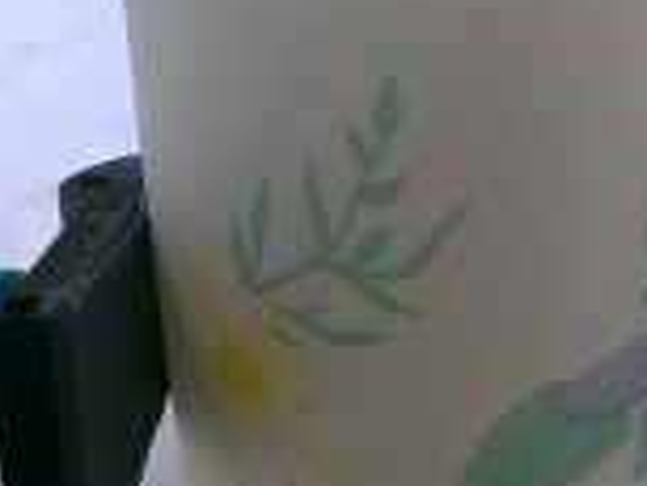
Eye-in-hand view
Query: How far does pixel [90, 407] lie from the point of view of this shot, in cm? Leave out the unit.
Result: 7.7
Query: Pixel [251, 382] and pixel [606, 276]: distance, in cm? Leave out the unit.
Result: 3.1
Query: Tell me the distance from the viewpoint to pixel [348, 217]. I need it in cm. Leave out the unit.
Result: 6.9
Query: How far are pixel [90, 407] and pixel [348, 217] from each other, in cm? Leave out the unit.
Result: 2.8
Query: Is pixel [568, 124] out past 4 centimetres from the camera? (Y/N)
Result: Y
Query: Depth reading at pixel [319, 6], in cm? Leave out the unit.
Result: 6.3
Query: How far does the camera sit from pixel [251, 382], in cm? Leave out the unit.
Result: 8.1
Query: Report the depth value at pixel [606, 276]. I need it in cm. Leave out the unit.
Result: 7.1
